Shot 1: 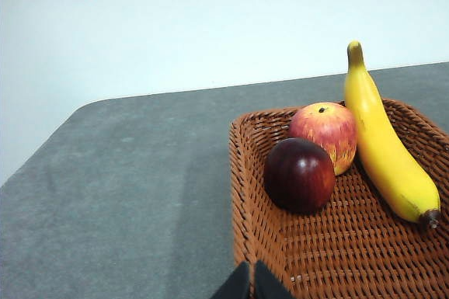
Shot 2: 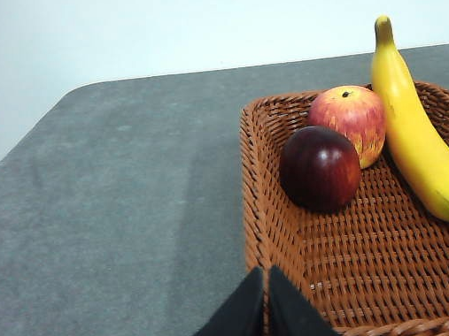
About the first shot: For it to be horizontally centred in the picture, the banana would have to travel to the left.
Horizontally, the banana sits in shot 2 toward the right.
